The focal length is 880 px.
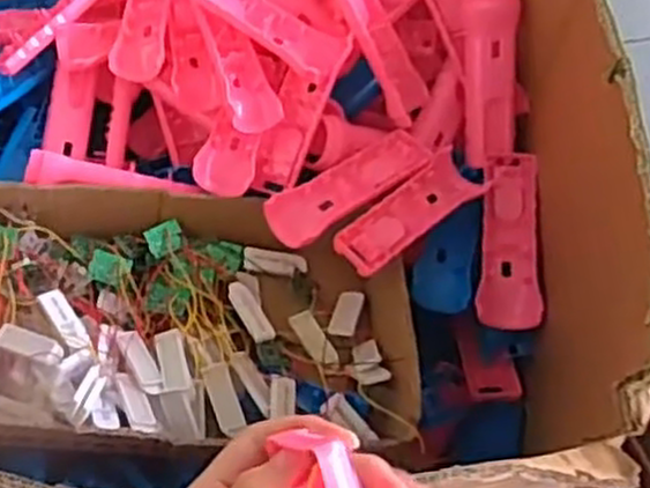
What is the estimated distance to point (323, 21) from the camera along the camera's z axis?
0.830m

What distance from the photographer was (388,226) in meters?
0.764

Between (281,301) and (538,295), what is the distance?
21.2 cm

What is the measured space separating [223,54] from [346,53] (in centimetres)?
10.9

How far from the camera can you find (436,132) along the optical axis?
0.852 metres

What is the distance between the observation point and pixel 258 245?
785 millimetres

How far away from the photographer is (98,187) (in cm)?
75.4

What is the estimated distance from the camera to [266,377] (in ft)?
2.339

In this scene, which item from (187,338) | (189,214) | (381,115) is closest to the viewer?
(187,338)

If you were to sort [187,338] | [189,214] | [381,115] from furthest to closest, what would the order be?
[381,115] → [189,214] → [187,338]

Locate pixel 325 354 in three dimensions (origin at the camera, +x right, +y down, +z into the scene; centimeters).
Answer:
(-0.3, 9.3, 76.6)

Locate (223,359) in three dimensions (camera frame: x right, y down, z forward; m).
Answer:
(-0.082, 0.091, 0.703)

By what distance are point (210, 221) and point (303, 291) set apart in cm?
10.3

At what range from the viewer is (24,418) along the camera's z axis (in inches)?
25.56

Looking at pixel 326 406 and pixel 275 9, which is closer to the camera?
pixel 326 406

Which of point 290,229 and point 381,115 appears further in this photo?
point 381,115

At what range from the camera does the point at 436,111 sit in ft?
2.805

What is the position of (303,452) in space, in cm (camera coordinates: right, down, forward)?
(-1.0, 7.8, 34.0)

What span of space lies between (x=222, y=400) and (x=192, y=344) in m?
0.050

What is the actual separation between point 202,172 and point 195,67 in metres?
0.114

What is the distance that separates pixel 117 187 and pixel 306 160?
0.170 metres

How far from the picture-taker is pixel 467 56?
2.770ft

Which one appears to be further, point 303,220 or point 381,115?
point 381,115
